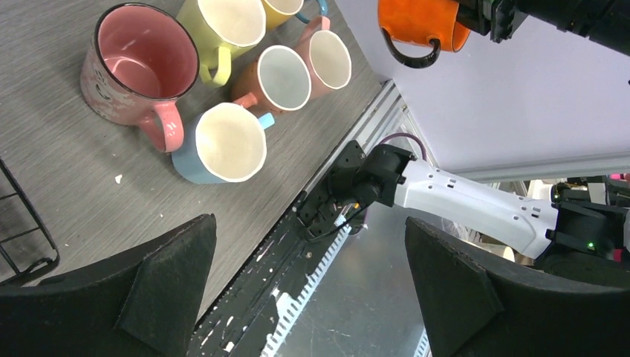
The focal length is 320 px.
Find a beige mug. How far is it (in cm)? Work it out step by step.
Position in the image: (281, 77)
Edge pixels: (252, 62), (295, 110)
Apparent span = √((295 − 252)² + (110 − 62)²) = 64 px
True span ≈ 7.8 cm
Distance = focal length × true span / apparent span = 320 × 7.8 / 64 = 39.0 cm
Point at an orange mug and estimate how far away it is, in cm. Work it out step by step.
Position in the image: (416, 21)
Edge pixels: (383, 34), (469, 34)
Apparent span = 469 − 383 = 86 px
True span ≈ 8.5 cm
Distance = focal length × true span / apparent span = 320 × 8.5 / 86 = 31.6 cm
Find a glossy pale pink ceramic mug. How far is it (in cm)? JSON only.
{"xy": [140, 66], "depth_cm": 37.4}
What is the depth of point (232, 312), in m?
0.438
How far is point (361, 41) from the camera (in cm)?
67.6
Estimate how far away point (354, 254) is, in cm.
60.4
